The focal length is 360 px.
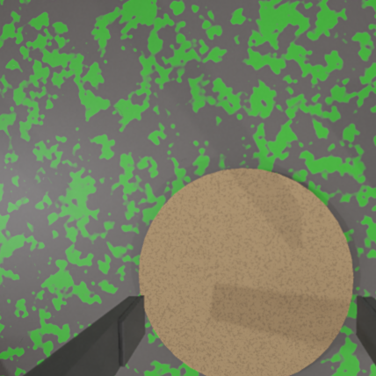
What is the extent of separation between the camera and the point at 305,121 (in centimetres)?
16.0

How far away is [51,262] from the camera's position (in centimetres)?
19.1

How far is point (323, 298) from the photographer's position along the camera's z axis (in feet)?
0.500

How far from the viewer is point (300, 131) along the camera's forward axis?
6.32 inches

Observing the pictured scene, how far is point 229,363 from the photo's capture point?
163 mm

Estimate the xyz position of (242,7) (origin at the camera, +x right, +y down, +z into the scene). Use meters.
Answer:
(0.027, -0.086, 0.169)

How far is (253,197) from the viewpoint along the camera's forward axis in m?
0.162

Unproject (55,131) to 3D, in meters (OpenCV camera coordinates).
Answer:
(-0.064, -0.028, 0.192)

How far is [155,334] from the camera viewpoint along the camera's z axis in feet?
0.578

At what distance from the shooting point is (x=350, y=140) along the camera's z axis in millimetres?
155

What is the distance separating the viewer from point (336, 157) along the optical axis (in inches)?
6.14

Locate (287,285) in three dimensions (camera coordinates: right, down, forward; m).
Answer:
(0.046, 0.045, 0.157)
